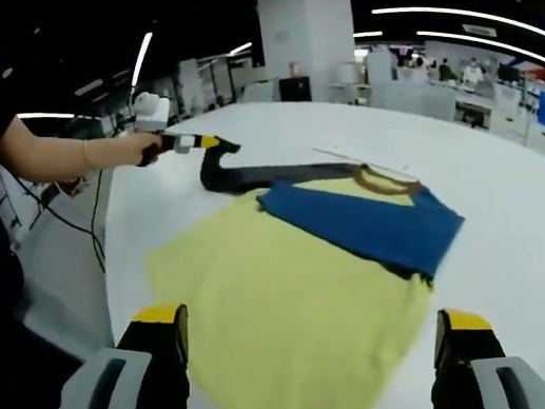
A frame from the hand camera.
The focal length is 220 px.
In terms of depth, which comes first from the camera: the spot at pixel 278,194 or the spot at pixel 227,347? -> the spot at pixel 227,347
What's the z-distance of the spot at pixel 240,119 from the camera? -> 1.168m
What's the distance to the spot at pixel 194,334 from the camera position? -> 0.207m
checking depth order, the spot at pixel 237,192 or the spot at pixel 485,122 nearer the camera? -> the spot at pixel 237,192
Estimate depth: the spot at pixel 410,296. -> 0.185m
